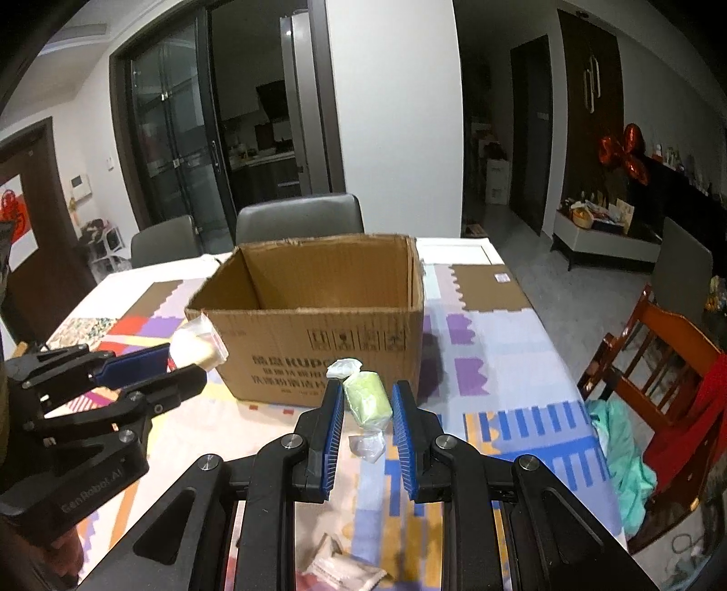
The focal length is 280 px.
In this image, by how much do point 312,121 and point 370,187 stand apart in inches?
19.61

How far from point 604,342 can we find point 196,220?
6.959 feet

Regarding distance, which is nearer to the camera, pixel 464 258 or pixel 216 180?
pixel 464 258

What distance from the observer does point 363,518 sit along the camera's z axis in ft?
0.697

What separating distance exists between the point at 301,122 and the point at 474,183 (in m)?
2.612

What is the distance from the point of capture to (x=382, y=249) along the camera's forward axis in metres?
0.334

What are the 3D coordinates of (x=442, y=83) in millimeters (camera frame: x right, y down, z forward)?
(342, -1043, 924)

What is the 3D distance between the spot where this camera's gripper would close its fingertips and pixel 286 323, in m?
0.123

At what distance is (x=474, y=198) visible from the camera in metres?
3.153

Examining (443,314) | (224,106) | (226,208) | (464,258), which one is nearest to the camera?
(443,314)

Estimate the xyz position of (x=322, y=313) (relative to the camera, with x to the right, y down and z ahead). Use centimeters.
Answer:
(-3.5, 0.1, 21.7)

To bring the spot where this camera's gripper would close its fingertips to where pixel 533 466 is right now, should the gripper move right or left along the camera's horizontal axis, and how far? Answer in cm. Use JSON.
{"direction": "right", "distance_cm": 4.4}

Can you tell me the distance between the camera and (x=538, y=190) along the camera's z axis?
2249 millimetres

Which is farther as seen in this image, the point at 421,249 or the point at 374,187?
the point at 374,187

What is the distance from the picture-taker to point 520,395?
30.0 cm

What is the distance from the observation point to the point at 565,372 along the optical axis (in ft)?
1.025

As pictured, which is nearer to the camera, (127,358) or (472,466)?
(472,466)

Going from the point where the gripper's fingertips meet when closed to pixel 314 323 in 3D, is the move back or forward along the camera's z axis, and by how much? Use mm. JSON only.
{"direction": "forward", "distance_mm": 95}

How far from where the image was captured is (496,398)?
0.302 m

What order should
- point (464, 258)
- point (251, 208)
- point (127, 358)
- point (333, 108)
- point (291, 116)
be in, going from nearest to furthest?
1. point (127, 358)
2. point (464, 258)
3. point (251, 208)
4. point (333, 108)
5. point (291, 116)

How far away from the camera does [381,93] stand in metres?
0.989

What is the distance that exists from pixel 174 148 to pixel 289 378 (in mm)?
1857

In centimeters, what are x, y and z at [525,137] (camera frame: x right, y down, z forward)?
(175.0, -194.2, 228.4)

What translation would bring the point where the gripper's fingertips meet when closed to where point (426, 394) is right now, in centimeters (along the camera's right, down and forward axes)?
(6.9, 6.1, 19.3)

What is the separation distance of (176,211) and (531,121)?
333.7cm

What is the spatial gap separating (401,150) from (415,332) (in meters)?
1.232

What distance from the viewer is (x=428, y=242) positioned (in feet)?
2.121
